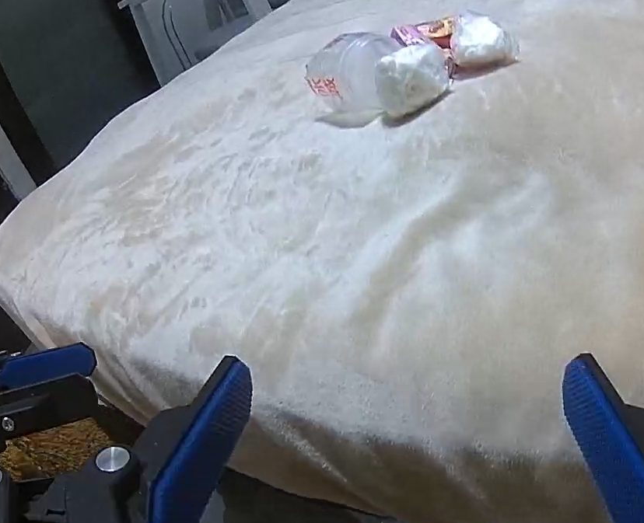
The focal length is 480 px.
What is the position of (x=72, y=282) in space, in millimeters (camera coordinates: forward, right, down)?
(398, -232, 21)

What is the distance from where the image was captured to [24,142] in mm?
1311

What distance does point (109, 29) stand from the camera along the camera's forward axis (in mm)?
1517

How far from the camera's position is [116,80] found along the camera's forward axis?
158.5 centimetres

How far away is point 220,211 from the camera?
14.74 inches

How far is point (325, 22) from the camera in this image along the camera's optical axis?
70.9 cm

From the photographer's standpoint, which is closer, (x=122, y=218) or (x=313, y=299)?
(x=313, y=299)

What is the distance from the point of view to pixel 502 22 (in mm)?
426

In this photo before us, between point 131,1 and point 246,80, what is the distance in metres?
1.18

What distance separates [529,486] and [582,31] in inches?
15.60

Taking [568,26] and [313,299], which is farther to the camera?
[568,26]

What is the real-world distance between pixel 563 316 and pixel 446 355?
0.06 m

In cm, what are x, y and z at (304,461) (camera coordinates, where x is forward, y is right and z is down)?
(26.9, -1.4, 12.0)

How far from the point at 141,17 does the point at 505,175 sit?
5.232 feet

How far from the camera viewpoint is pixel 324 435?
238mm

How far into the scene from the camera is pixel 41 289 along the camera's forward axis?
1.378 feet

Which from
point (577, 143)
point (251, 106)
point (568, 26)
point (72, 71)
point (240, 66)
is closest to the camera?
point (577, 143)

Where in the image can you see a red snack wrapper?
(425, 31)
